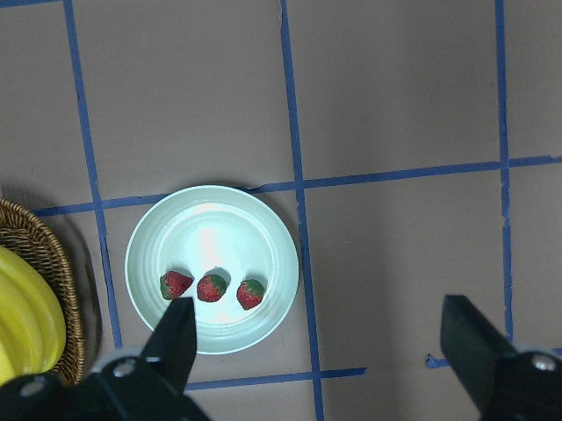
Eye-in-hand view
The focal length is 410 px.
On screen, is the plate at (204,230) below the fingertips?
no
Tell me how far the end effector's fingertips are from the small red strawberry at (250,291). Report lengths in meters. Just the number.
0.312
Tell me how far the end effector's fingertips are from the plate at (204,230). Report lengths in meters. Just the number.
0.338
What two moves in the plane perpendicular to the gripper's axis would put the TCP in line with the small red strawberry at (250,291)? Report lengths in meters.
left 0.060 and down 0.115
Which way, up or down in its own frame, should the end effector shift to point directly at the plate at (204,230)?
down
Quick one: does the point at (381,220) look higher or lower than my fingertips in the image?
higher
